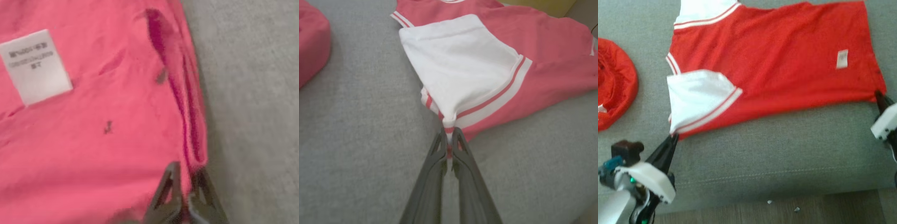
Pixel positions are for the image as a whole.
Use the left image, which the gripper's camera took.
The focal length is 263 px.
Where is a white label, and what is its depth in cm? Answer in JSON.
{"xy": [34, 67], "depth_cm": 13.6}
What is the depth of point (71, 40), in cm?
16.5
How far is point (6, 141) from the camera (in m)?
0.143
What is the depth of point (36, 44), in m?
0.131
